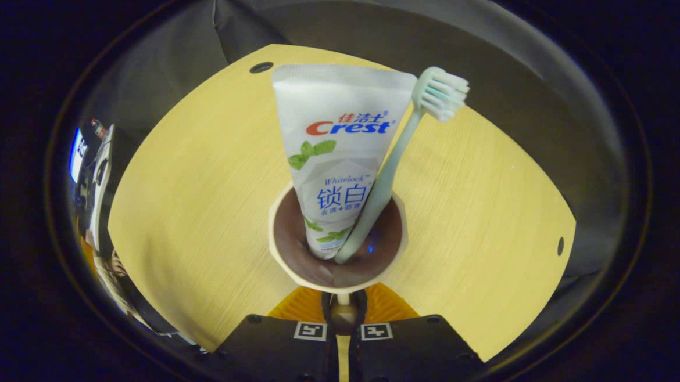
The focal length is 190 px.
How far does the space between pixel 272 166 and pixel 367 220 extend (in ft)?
0.53

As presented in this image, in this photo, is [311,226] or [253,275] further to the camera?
[253,275]

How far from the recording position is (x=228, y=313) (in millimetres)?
163

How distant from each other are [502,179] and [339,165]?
307 millimetres

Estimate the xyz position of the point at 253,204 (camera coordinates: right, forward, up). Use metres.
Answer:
(-0.103, 0.205, -0.018)

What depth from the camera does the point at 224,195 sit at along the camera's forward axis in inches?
8.16

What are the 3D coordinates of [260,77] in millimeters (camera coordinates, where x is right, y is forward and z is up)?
(-156, 271, 250)

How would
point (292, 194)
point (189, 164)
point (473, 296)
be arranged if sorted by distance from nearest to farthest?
point (292, 194), point (473, 296), point (189, 164)

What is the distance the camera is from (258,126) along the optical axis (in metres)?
0.23

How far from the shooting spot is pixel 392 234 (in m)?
0.10

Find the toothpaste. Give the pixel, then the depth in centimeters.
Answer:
[336,147], 6.1 centimeters

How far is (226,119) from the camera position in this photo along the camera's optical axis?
0.24 m

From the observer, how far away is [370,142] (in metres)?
0.06

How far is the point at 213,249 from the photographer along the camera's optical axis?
0.19 m

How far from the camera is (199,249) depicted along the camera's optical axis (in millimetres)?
188

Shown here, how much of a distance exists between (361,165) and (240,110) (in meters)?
0.28

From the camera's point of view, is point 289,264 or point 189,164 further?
point 189,164

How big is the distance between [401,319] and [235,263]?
0.20 metres
